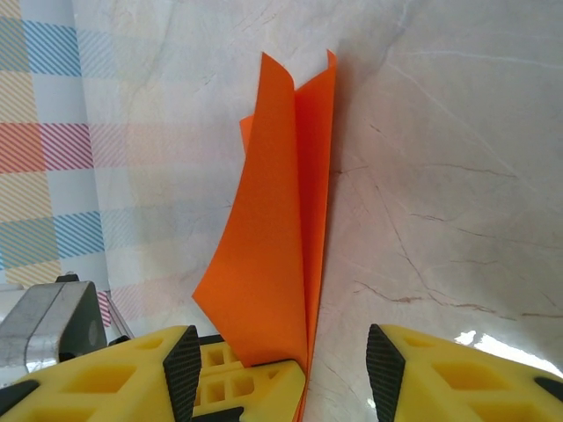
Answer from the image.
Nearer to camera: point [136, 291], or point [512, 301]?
Point [512, 301]

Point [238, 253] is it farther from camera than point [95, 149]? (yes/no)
No

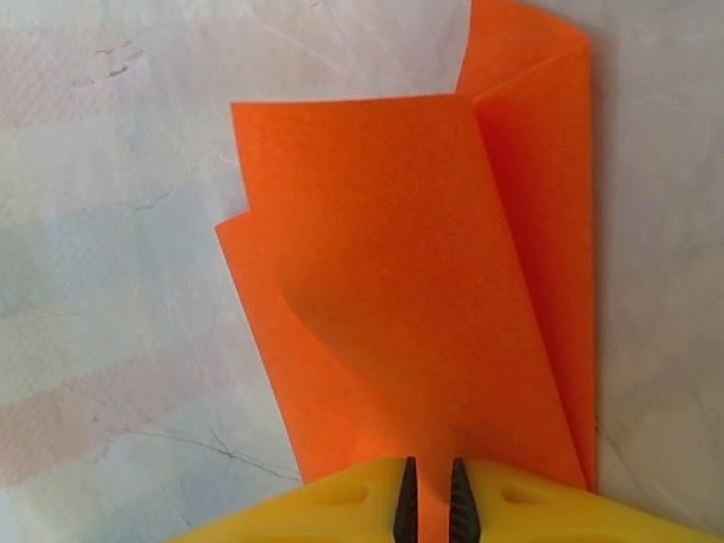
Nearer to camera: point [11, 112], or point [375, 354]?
Point [375, 354]

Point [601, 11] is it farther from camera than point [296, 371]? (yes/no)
No

